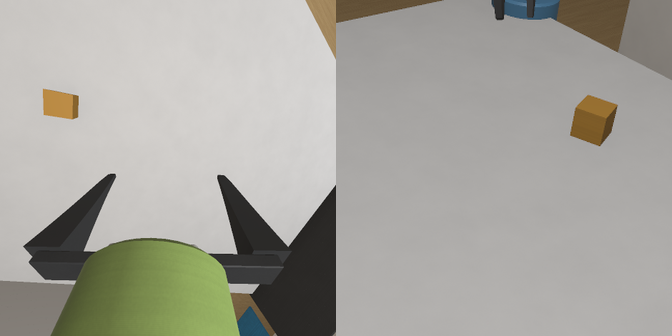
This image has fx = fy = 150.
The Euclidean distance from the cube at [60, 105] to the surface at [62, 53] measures 70 mm.
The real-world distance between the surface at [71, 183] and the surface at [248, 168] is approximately 369 mm.
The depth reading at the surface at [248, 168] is 367 mm.
